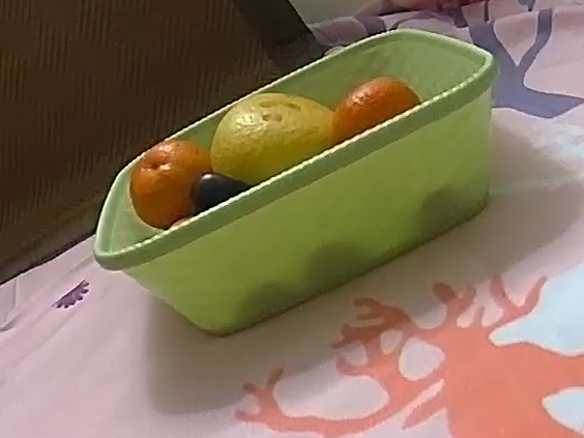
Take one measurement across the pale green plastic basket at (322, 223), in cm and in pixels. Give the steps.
Real span: about 14.2 cm
Edge pixels: (130, 273), (491, 88)
Apparent span = sqrt((491 - 130)^2 + (273 - 88)^2) = 406 px
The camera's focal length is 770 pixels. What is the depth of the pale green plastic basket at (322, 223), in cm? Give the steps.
Distance from the camera = focal length * real span / apparent span = 770 * 14.2 / 406 = 26.9 cm
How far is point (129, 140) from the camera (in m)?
0.570
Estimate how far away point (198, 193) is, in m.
0.296
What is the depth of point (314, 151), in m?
0.297
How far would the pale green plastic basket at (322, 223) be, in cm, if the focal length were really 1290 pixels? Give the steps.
Distance from the camera = focal length * real span / apparent span = 1290 * 14.2 / 406 = 45.1 cm
